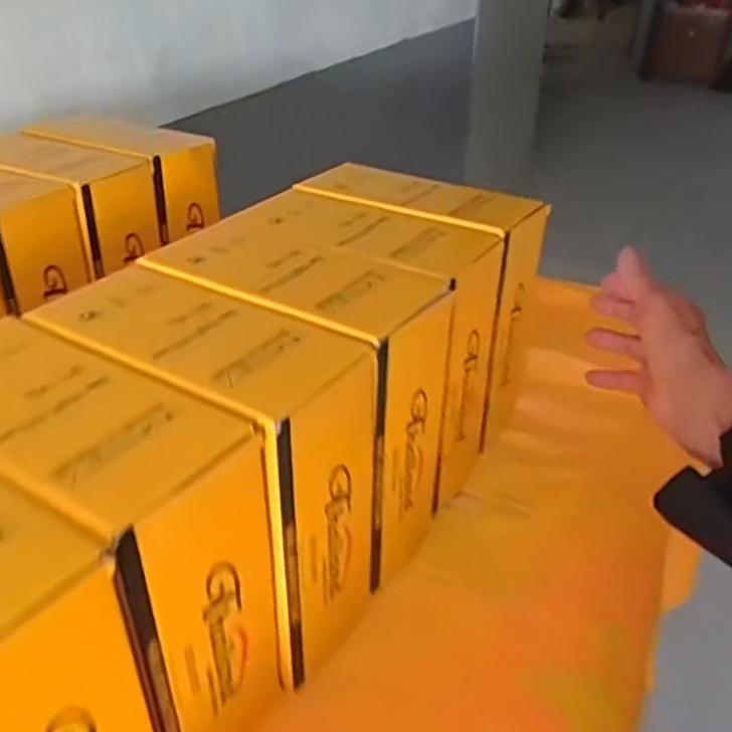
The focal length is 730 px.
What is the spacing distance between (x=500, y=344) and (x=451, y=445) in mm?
90

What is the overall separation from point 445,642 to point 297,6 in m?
1.839

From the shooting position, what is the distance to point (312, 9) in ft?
6.319

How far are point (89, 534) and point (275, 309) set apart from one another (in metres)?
0.174

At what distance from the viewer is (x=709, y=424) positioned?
43.1cm

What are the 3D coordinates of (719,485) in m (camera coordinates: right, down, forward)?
(0.199, 0.067, 0.413)

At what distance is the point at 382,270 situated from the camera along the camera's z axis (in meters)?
0.441

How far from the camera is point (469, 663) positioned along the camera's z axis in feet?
1.415

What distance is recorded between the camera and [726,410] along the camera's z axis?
42.4 cm

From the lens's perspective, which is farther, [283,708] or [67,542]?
[283,708]

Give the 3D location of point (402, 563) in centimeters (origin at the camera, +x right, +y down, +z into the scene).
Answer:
(2.4, 13.0, 48.2)

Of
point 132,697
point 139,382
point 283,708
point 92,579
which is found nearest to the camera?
point 92,579

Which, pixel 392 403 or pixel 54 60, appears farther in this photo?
pixel 54 60

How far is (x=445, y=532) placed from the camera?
0.517 metres

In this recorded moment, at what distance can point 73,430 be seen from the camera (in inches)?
12.23

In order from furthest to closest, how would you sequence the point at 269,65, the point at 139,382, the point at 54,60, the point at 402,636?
the point at 269,65
the point at 54,60
the point at 402,636
the point at 139,382

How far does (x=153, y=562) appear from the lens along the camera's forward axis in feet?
0.916

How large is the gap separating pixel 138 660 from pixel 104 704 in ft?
0.066

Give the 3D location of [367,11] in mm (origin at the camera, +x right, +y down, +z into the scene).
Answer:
(4, -970, 2008)

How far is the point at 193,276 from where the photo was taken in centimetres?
43.5

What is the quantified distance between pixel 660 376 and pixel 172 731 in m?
0.341

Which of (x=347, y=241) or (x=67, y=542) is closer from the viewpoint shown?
(x=67, y=542)

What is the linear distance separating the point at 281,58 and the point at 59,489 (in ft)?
6.148
